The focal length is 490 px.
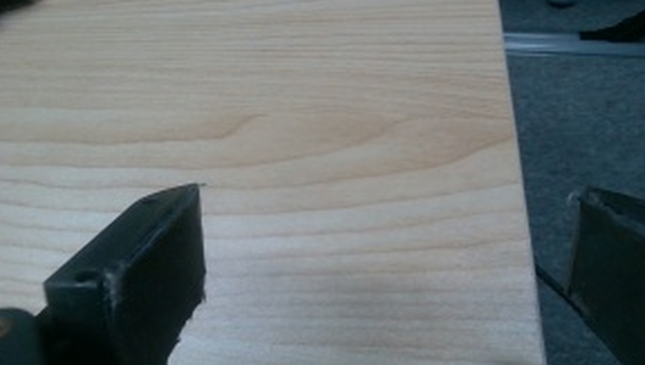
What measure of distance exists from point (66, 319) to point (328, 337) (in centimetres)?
7.2

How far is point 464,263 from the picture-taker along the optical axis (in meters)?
0.134

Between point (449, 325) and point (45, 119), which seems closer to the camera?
point (449, 325)

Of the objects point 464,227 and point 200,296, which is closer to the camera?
point 200,296

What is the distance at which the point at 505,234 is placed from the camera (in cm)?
13.9

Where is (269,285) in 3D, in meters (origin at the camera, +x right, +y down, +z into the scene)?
(-0.015, 0.029, 0.136)

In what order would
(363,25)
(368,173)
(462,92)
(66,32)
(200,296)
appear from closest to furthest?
(200,296), (368,173), (462,92), (363,25), (66,32)

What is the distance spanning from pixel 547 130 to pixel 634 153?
0.541ft

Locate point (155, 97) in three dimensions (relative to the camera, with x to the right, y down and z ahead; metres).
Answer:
(-0.067, -0.034, 0.199)

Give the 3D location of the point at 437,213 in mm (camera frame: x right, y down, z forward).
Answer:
(35, 10, 146)

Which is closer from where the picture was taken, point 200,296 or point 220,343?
point 200,296

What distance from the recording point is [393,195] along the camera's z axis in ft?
0.499

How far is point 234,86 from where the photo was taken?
0.651 feet

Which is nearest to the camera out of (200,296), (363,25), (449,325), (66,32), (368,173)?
(200,296)

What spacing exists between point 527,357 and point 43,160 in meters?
0.172

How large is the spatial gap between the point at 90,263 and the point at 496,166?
12.5 cm

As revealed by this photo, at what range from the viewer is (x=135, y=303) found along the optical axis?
0.072 metres

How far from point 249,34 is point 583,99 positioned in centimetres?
101.3

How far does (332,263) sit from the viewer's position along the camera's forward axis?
0.138 m

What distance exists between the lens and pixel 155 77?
8.19 inches

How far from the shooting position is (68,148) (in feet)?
0.601

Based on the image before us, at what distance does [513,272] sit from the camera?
130 millimetres

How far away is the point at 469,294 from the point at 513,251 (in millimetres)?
19
